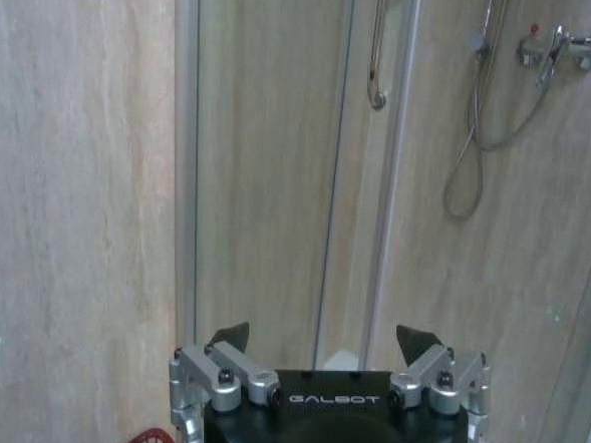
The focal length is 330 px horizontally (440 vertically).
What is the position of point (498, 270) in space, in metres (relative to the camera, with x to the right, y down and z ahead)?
(0.675, 0.121, 1.059)

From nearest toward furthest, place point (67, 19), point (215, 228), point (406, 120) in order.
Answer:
1. point (67, 19)
2. point (215, 228)
3. point (406, 120)

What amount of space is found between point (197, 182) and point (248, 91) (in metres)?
0.198

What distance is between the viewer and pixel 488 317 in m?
1.095

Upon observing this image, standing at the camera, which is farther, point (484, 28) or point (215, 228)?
point (484, 28)

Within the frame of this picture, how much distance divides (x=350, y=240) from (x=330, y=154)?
1.078 ft

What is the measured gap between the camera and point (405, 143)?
1225 mm

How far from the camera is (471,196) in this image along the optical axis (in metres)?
1.092

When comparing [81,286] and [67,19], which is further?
[81,286]

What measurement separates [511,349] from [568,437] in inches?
9.07

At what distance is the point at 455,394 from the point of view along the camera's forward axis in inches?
4.98

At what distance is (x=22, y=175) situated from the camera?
55.1 centimetres

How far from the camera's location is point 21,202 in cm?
55.7

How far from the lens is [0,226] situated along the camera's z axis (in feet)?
1.791

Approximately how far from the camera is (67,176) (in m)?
0.590

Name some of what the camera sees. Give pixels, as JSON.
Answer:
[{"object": "glass shower door", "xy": [273, 162]}]

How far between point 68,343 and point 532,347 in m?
1.259

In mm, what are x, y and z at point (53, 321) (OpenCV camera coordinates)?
(-446, 139, 623)
